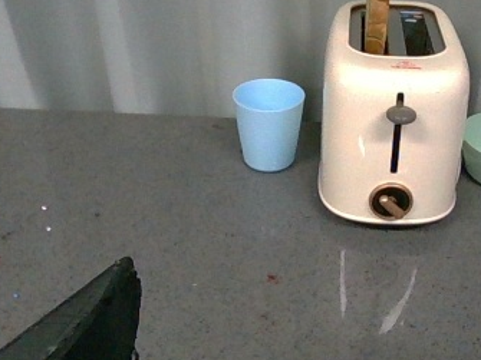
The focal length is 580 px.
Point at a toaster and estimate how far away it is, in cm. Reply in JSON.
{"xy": [395, 106], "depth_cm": 47.3}
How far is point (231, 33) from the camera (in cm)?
69.0
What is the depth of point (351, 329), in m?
0.454
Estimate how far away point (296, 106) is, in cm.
60.8
